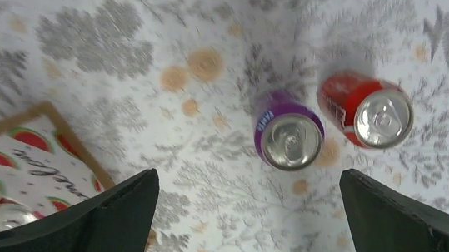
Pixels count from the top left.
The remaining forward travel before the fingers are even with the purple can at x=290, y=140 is 4 inches.
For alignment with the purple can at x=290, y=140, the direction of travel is right.
